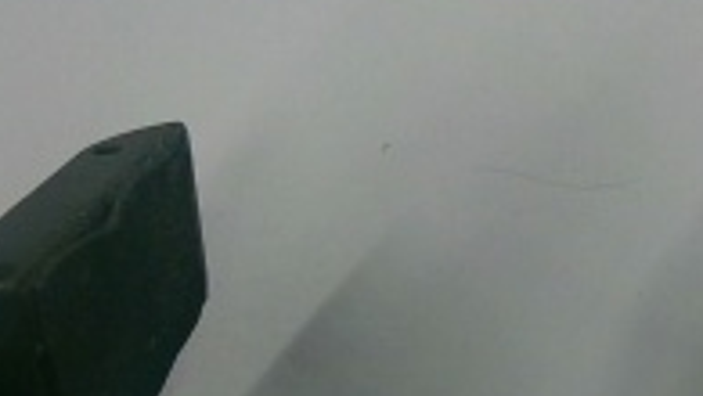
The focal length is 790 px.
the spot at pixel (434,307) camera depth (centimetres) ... 11.6
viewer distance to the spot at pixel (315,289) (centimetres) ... 12.0
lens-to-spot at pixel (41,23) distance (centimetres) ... 15.7
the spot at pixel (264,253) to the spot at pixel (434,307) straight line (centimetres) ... 2.8
